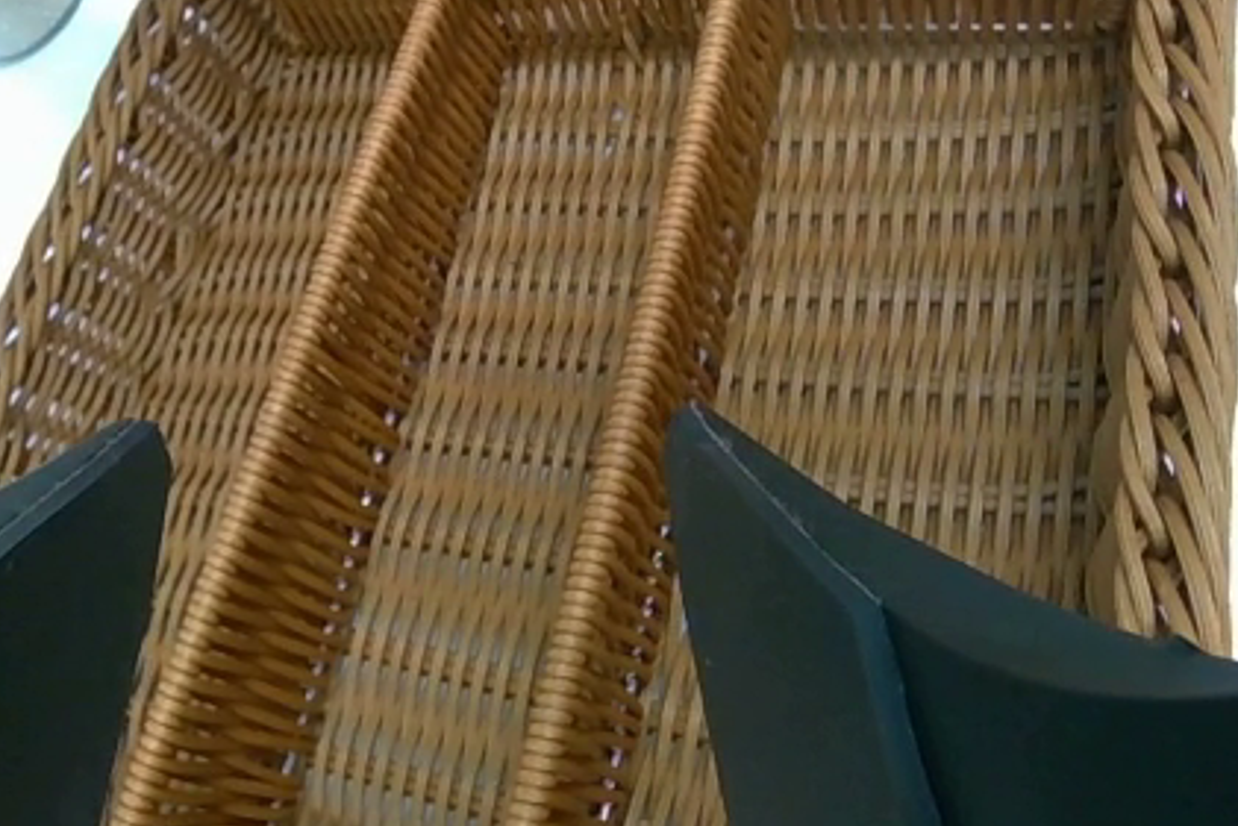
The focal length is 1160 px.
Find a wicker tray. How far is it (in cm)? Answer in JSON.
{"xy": [804, 104], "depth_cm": 31.6}
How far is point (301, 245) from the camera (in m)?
0.365
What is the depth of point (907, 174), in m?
0.294
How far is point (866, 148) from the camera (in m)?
0.305
